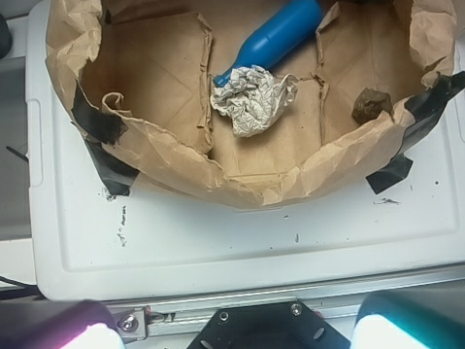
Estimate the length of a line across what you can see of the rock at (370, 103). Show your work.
True size ~ 3.2 cm
Edges: (352, 110), (390, 97)
Size in pixels = sqrt((390 - 352)**2 + (110 - 97)**2) = 40 px
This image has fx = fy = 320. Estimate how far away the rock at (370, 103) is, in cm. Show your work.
Depth = focal length * true size / size in pixels = 320 * 3.2 / 40 = 25.6 cm
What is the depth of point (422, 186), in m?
0.285
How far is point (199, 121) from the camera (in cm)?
28.7
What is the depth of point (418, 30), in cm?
18.7
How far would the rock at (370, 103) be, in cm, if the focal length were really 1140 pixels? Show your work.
Depth = focal length * true size / size in pixels = 1140 * 3.2 / 40 = 91.2 cm
